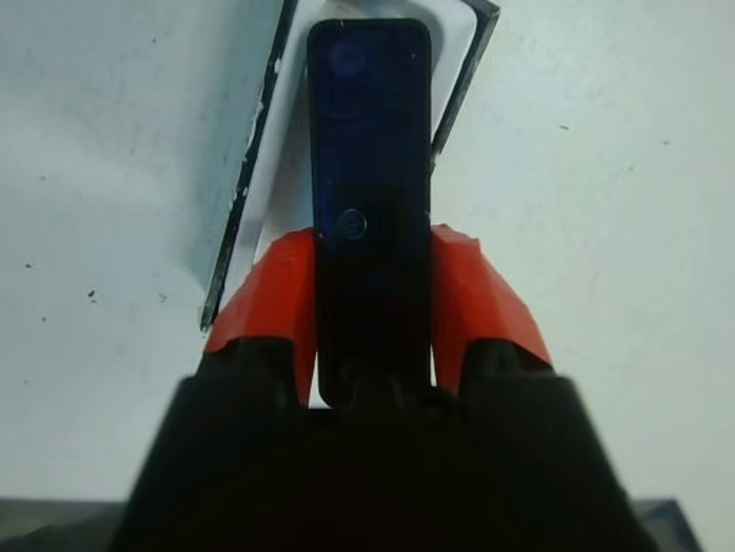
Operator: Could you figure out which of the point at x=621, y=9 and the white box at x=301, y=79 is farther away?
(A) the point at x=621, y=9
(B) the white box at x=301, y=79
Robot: (A) the point at x=621, y=9
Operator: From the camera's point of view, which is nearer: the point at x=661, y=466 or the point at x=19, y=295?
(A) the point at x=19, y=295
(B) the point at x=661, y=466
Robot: (A) the point at x=19, y=295
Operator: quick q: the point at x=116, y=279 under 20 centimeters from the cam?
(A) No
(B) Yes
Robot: (B) Yes
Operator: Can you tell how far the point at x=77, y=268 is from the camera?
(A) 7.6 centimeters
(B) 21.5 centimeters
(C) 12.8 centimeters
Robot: (C) 12.8 centimeters
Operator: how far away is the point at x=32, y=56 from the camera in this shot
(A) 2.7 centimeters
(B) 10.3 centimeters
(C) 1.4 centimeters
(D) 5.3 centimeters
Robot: (B) 10.3 centimeters
